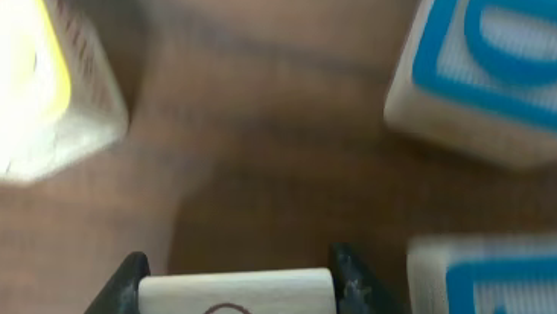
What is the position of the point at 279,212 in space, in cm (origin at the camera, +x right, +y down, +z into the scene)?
(0.0, 1.2, 10.8)

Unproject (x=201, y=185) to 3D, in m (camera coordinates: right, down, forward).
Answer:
(-0.017, 0.006, 0.110)

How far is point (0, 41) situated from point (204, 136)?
47 millimetres

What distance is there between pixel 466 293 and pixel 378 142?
0.134ft

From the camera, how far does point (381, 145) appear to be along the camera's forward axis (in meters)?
0.109

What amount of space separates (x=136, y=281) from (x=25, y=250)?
0.046 m

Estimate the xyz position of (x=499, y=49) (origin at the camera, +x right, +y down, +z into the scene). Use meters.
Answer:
(0.034, -0.017, 0.080)

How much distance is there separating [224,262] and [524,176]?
0.211ft

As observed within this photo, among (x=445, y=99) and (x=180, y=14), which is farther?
(x=180, y=14)

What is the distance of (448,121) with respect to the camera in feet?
0.296

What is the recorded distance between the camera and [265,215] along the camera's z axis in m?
0.109

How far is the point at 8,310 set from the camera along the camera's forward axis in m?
0.109

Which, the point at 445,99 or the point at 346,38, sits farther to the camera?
the point at 346,38

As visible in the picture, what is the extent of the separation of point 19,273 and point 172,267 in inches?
1.44

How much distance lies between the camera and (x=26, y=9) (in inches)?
3.37

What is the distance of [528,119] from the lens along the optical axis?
78 millimetres

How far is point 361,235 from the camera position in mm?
107

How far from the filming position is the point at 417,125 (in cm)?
10.0

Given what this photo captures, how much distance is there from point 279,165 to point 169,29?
42mm

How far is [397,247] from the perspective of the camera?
0.106m

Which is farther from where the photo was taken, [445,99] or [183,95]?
[183,95]
